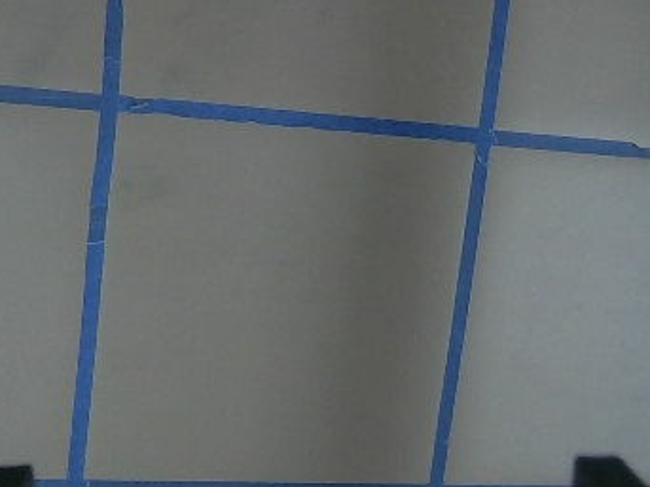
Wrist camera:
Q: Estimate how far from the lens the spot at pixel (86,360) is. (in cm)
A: about 53.0 centimetres
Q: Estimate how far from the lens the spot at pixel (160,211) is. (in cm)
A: about 52.2 centimetres
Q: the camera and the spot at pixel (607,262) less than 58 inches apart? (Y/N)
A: Y
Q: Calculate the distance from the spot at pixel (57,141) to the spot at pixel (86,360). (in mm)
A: about 135 millimetres
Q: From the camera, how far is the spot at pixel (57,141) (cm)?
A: about 49.7 centimetres
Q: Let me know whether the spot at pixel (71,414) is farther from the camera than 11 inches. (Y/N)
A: Y
